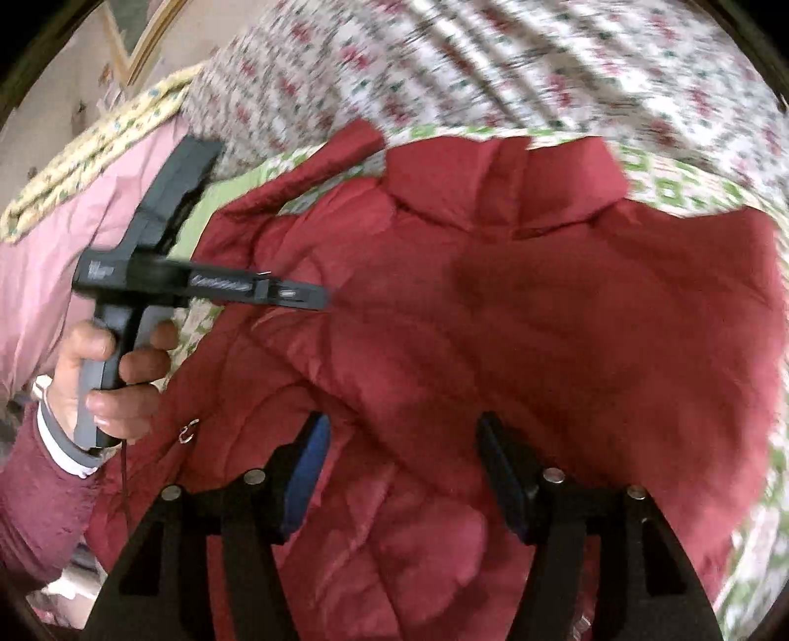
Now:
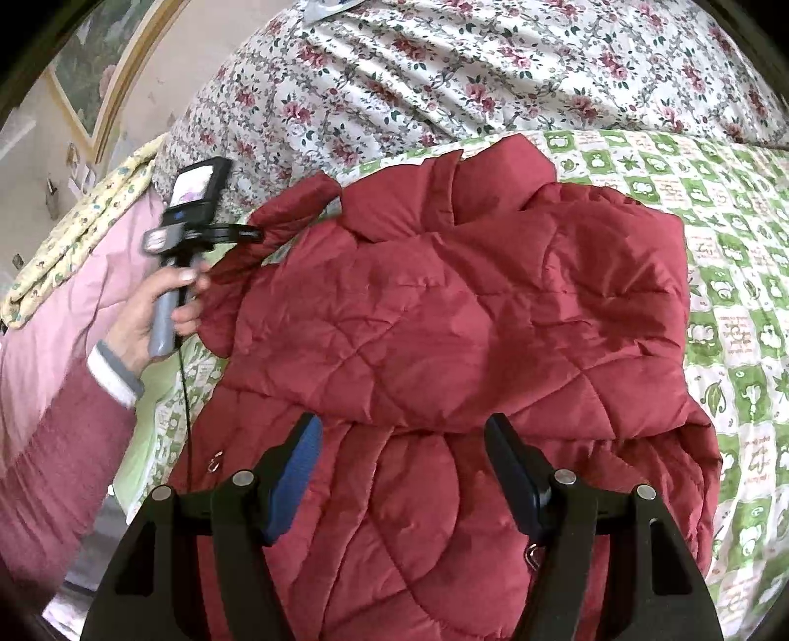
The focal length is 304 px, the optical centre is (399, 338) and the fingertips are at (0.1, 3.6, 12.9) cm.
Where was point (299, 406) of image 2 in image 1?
[299, 384]
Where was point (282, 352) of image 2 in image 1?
[291, 317]
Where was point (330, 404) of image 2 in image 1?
[339, 393]
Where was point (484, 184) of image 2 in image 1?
[554, 180]
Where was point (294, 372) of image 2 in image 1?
[301, 344]
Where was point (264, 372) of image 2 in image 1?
[267, 334]
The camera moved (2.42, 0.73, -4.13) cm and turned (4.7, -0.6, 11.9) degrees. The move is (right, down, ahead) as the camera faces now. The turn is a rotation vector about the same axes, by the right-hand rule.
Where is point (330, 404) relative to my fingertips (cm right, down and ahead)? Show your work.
Same point in image 1: (339, 393)
Lens distortion: small
With the camera's turn undone = (339, 393) rotated by (-4.7, 0.6, -11.9) degrees = (357, 430)
Disparity in x = 357 - 330 = 27 px
Pixels from centre = 357 - 399 = -42 px
Depth = (focal length * move right - pixels from centre * move ahead) / disparity = (304 * 2.42 - (-42) * (-4.13)) / 27 = (735.68 - 173.46) / 27 = 562.22 / 27 = 20.8 cm
Right of the camera: about -4.9 cm
Down from the camera: about 4.7 cm
Offset = (right, down, depth) - fingertips = (-4.9, 4.7, 20.8) - (0.1, 3.6, 12.9) = (-5.0, 1.1, 7.9) cm
Would closing now pinch that exact spot? no
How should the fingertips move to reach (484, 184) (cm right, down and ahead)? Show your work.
Same point in image 1: (554, 180)
Lens distortion: too large to triangulate
Depth by eye: about 25.3 cm
Right of the camera: about 8.0 cm
Down from the camera: about -14.5 cm
Offset = (right, down, depth) - fingertips = (8.0, -14.5, 25.3) - (0.1, 3.6, 12.9) = (7.9, -18.1, 12.4) cm
Would closing now pinch that exact spot? no
